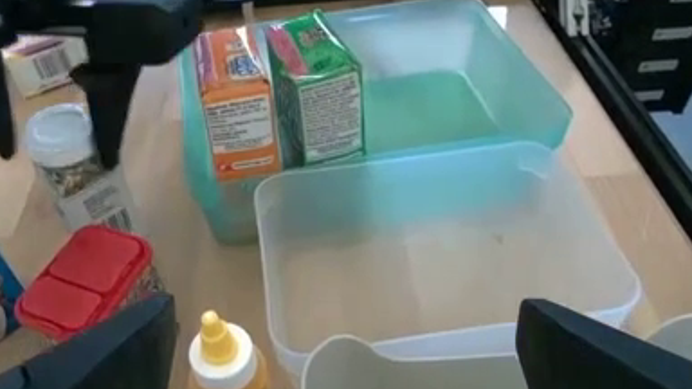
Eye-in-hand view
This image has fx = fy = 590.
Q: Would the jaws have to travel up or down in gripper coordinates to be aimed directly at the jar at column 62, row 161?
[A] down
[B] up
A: A
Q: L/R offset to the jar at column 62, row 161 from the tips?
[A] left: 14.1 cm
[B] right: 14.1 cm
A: A
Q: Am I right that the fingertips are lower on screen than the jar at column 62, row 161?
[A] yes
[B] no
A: A
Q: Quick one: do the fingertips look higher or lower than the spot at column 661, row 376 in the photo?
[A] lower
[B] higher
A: B
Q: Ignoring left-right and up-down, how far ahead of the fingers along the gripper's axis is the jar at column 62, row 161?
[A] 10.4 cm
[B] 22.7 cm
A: B
